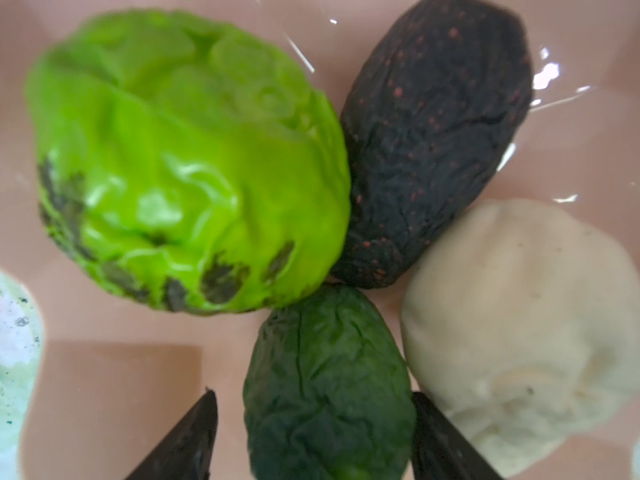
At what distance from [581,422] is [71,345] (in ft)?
0.497

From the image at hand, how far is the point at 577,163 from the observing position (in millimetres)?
104

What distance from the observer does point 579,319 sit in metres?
0.070

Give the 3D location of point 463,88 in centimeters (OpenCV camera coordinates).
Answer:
(3.5, -3.4, 6.7)

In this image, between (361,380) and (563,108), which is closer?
(361,380)

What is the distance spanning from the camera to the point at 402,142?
2.76 inches

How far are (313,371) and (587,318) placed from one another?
7.2 cm

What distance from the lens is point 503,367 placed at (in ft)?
0.237

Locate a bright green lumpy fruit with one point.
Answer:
[185,166]

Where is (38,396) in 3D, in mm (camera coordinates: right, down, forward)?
(-86, 44, 78)

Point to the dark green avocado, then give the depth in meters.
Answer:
[327, 387], 0.071 meters

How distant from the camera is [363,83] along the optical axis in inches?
3.10

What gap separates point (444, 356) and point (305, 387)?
4.2cm

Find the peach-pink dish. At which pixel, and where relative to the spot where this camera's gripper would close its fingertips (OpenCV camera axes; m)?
[111, 394], offset (-0.071, -0.004, -0.004)

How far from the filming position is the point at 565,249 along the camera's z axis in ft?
0.245

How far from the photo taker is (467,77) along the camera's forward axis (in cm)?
6.7

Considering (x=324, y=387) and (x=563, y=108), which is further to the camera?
(x=563, y=108)

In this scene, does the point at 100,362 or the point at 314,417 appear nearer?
the point at 314,417

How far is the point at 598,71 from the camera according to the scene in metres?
0.094

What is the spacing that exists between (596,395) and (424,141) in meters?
0.076

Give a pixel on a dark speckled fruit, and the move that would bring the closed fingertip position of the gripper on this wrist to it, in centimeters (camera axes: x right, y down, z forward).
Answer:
[430,145], offset (3.0, -7.6, -2.3)
